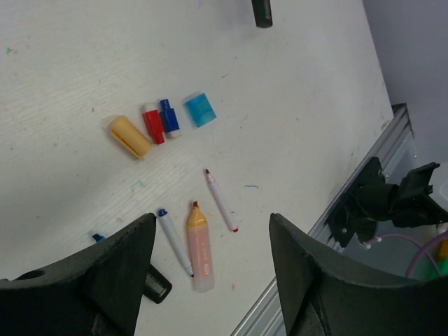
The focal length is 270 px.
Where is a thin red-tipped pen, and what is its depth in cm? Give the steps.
Location: (220, 200)
Edge pixels: (205, 168), (236, 232)
Span in pixels = sqrt((236 - 205)^2 + (232 - 168)^2) = 71 px
Actual span ≈ 9.0 cm
Distance from the camera = focal length * actual span / span in pixels = 270 * 9.0 / 71 = 34.2 cm
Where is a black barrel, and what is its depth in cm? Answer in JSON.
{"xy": [157, 283], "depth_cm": 27.1}
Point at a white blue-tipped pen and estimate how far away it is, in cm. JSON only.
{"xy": [173, 241], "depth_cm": 28.8}
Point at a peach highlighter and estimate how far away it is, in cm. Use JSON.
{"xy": [199, 246], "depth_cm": 29.9}
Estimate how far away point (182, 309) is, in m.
0.301
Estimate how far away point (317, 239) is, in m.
0.448
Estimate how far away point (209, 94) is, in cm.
32.0
